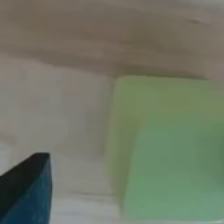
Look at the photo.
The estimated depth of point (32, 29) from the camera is 113 mm.
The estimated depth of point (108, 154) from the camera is 128 mm.
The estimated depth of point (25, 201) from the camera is 82 mm.
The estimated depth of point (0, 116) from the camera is 122 mm.
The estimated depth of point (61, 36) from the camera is 115 mm.
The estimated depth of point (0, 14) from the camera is 110 mm.
